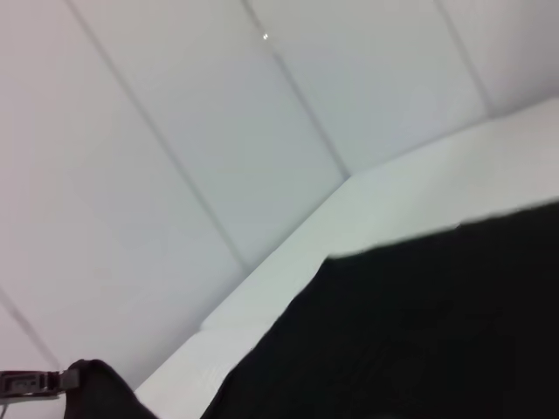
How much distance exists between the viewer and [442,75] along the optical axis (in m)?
1.098

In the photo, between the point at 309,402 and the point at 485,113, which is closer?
the point at 309,402

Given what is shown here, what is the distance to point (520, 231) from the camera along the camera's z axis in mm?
614

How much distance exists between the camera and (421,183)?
3.234ft

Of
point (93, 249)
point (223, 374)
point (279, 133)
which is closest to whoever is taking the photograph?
point (223, 374)

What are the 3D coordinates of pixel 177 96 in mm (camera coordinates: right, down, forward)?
(-223, -241, 1109)

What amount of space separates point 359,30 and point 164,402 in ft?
2.731

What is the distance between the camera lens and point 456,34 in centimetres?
103.8

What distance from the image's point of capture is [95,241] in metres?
0.963

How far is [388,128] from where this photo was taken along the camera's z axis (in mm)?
1238

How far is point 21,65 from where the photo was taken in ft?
3.062

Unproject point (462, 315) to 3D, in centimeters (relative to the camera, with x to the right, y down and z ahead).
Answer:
(17.8, 10.5, 53.4)

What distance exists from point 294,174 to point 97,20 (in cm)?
53.4

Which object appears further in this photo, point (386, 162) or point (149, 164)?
point (386, 162)

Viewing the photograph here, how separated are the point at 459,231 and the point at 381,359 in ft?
0.796

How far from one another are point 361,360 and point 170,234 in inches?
23.01

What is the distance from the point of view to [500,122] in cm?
104.5

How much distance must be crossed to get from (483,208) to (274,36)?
73.5cm

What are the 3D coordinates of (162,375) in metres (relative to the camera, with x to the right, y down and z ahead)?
(-0.203, 0.274, 0.887)

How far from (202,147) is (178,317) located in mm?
356

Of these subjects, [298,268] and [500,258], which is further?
[298,268]

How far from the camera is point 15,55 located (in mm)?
930

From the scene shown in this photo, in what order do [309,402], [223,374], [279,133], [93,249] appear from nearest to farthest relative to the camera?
1. [309,402]
2. [223,374]
3. [93,249]
4. [279,133]
